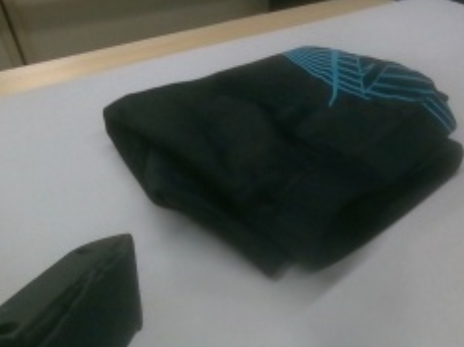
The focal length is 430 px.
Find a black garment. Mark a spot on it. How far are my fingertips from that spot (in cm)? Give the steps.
Where the fingertips would meet: pixel (326, 252), depth ≈ 11.4 cm
Black garment: pixel (294, 149), depth ≈ 22.7 cm
Ahead = object depth − fingertip depth = 22.7 − 11.4 = 11.3 cm
Right of the fingertips ≈ -0.7 cm
Down from the fingertips ≈ -4.7 cm
Straight-line distance = √(ahead² + right² + down²) = √(11.3² + (-0.7)² + (-4.7)²) = 12.3 cm
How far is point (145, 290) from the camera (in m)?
0.199
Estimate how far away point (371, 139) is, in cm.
25.2
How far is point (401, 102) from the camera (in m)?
0.280
